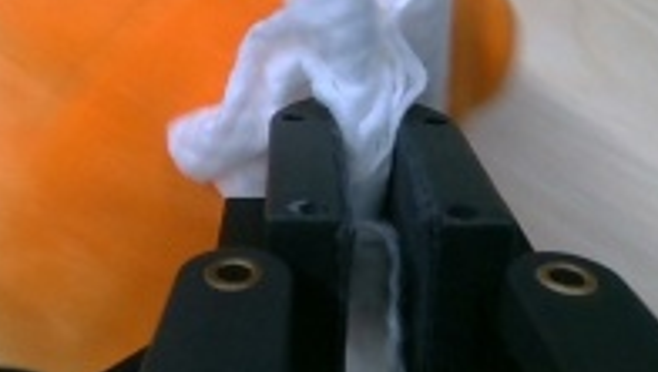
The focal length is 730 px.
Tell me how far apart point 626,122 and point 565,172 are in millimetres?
20

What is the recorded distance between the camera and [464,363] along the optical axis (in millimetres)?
79

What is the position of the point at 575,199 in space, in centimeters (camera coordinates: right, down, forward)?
(5.7, 0.3, 17.3)

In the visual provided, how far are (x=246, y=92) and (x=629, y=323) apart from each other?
5.5cm

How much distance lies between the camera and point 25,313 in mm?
112

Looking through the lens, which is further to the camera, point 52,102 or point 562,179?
point 562,179

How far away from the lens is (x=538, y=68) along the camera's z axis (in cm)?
19.3

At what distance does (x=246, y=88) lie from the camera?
0.098 meters

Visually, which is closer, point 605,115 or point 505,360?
point 505,360

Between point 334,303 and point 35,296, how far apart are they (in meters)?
0.057

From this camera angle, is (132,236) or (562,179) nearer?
(132,236)

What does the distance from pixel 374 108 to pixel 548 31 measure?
119 millimetres

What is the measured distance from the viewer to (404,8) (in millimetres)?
106

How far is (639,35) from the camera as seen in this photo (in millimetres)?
191

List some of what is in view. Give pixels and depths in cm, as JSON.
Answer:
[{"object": "white tissue", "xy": [337, 31], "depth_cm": 9.5}]

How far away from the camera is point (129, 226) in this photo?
10.6cm

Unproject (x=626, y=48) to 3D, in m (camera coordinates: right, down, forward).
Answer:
(0.077, -0.036, 0.190)

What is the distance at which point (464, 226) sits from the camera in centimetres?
7.3
